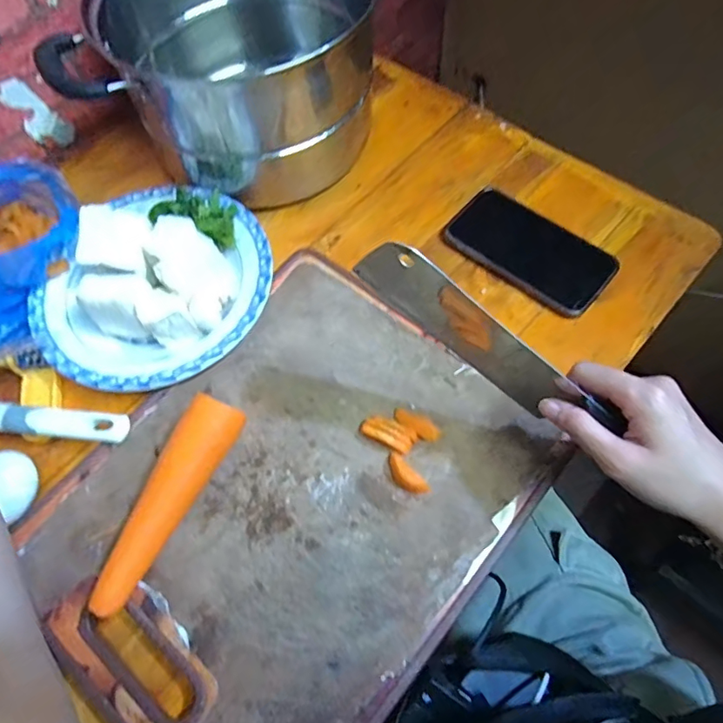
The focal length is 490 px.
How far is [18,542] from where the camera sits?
1.164ft

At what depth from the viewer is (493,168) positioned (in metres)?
0.541

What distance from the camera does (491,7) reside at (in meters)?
1.030

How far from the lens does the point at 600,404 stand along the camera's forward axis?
30.4cm

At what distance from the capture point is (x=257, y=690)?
307mm

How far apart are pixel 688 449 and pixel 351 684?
0.252m

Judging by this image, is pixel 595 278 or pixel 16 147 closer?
pixel 595 278

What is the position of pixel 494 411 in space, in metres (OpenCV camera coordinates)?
(0.105, 0.042, 0.394)

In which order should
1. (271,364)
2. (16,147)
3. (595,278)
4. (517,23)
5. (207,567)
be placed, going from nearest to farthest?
(207,567)
(271,364)
(595,278)
(16,147)
(517,23)

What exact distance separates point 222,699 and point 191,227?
0.382 metres

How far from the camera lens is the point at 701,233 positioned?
0.492 metres

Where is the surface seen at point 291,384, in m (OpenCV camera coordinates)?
(-0.059, 0.021, 0.411)

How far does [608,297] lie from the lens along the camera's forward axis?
462mm

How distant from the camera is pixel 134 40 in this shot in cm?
45.9

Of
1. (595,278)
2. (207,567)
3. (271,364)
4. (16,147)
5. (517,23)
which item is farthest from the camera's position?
(517,23)

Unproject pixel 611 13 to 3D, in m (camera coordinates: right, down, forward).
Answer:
(0.396, -0.549, 0.859)

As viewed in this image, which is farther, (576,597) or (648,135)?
(648,135)

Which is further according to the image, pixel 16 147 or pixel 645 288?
pixel 16 147

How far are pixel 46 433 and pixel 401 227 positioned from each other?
371mm

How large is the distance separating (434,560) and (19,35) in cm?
59.4

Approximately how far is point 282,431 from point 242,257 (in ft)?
0.585

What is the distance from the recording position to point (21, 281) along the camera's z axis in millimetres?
438

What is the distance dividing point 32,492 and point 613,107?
41.78 inches
